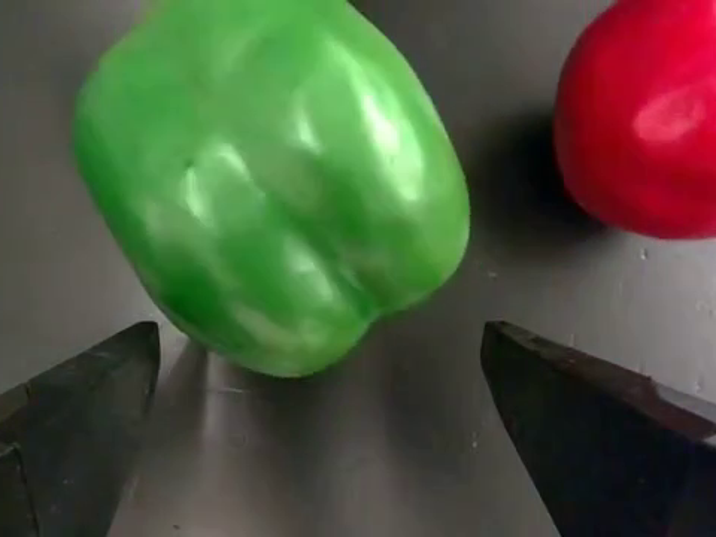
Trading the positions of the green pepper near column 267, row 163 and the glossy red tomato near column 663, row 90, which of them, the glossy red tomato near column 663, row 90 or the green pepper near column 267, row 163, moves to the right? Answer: The green pepper.
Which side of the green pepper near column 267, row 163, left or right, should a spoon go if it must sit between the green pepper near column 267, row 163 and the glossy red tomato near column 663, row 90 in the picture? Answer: Right.
